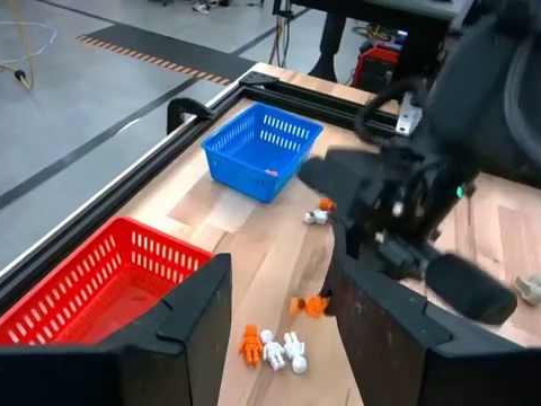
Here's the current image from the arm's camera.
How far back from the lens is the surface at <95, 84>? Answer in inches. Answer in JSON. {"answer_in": 94.3}
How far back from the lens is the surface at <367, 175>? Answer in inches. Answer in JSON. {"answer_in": 8.8}
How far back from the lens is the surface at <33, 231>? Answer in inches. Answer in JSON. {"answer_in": 56.5}
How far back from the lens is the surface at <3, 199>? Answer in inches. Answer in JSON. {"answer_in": 60.5}
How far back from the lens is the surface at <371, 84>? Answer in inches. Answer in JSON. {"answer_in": 98.2}
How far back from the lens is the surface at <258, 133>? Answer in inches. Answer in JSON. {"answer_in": 22.6}
